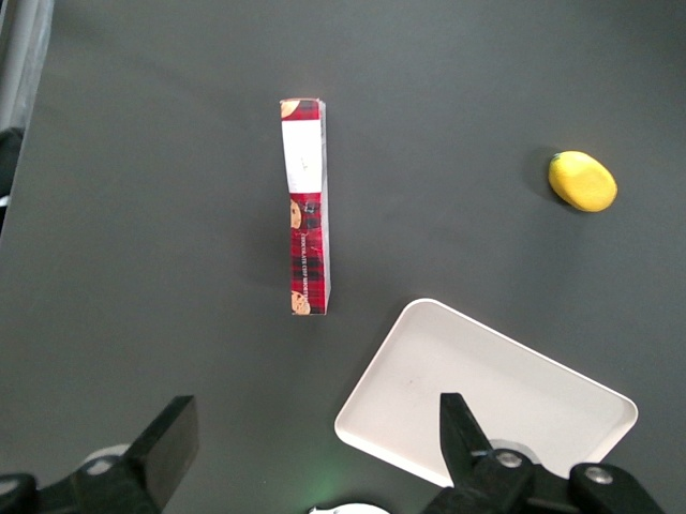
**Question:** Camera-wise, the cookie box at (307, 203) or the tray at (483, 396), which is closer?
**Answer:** the cookie box

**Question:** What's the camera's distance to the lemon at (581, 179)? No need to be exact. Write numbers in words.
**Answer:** forty-six centimetres

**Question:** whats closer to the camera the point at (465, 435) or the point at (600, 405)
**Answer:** the point at (465, 435)

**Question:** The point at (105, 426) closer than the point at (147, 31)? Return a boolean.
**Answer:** false

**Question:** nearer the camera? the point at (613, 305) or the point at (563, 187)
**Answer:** the point at (563, 187)

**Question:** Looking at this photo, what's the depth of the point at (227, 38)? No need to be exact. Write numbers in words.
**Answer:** forty-eight centimetres

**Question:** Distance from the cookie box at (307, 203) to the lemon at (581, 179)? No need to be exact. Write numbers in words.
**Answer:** thirty-one centimetres

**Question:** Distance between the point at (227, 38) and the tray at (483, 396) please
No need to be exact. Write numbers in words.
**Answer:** fifty-eight centimetres

